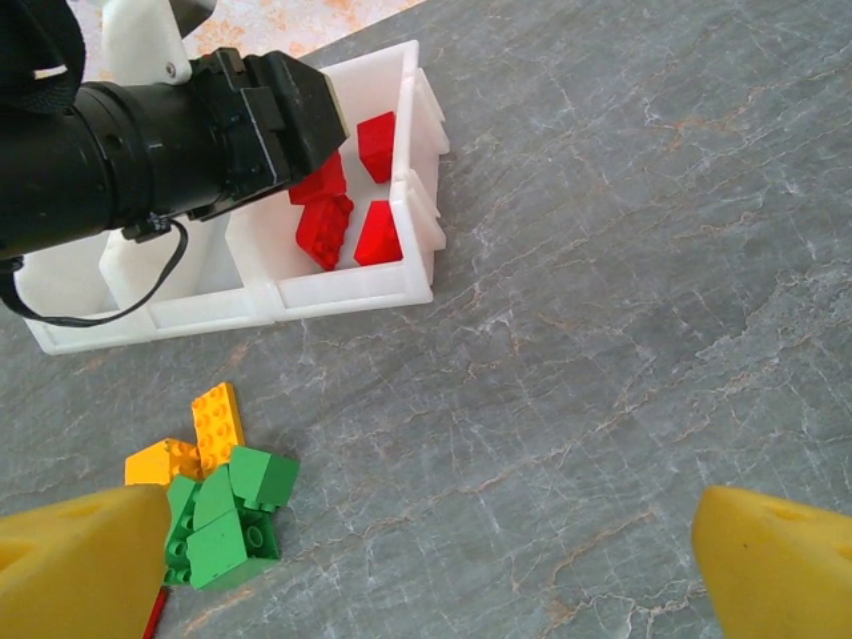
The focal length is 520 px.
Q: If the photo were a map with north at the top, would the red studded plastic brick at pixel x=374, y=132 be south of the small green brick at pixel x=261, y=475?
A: No
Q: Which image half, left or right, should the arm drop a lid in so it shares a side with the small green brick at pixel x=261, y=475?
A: Left
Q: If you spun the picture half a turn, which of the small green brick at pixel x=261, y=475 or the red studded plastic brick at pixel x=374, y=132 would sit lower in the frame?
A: The red studded plastic brick
